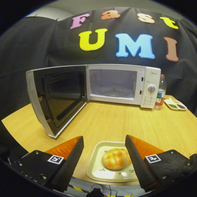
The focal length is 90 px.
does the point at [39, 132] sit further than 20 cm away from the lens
Yes.

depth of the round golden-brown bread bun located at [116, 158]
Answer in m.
Depth: 0.143 m.

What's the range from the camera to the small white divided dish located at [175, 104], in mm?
It's roughly 416 mm from the lens.

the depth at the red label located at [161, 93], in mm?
Maybe 379 mm.

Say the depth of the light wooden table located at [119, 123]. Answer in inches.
Maybe 12.8 in.

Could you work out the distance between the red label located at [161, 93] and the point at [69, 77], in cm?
I get 43.7 cm.

